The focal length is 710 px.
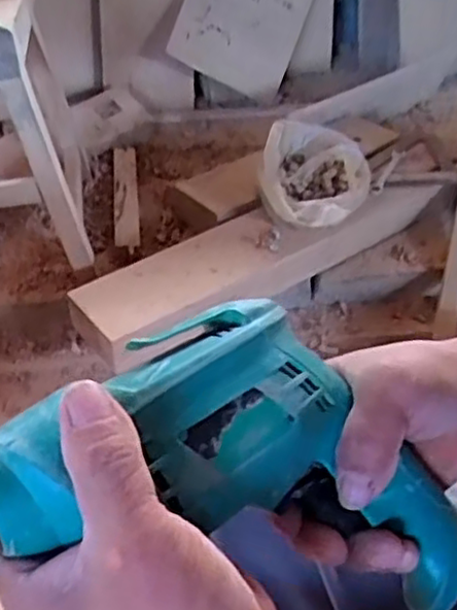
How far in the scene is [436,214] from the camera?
52.55 inches

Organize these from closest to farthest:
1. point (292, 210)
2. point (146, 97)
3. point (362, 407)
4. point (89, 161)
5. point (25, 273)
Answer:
point (362, 407) → point (292, 210) → point (25, 273) → point (89, 161) → point (146, 97)

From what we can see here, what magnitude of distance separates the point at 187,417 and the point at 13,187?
3.120 feet

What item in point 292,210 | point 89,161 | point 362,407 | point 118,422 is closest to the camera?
point 118,422

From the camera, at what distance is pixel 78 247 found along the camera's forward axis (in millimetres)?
1250

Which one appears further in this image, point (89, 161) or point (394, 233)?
point (89, 161)

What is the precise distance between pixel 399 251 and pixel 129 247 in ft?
1.643

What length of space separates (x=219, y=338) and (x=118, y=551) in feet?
0.356

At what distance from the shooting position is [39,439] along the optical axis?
0.266 metres

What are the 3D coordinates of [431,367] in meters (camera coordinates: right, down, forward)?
(0.098, 0.030, 0.352)

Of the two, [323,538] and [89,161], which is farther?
[89,161]

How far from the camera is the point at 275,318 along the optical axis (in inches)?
12.98

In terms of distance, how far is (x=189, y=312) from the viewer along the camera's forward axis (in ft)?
3.918

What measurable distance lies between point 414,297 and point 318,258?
0.740 ft

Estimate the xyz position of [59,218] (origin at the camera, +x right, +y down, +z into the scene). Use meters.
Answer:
(-0.293, -0.149, 1.216)

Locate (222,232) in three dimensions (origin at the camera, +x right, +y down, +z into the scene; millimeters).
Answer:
(-11, -129, 1269)

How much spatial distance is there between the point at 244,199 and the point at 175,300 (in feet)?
0.825

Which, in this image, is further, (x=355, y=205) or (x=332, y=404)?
(x=355, y=205)

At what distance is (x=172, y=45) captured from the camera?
160.7 cm

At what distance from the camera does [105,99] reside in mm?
1620

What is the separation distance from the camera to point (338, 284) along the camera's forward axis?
1320mm

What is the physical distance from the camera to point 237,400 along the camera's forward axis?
11.92 inches

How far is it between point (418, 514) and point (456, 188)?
1.065 meters
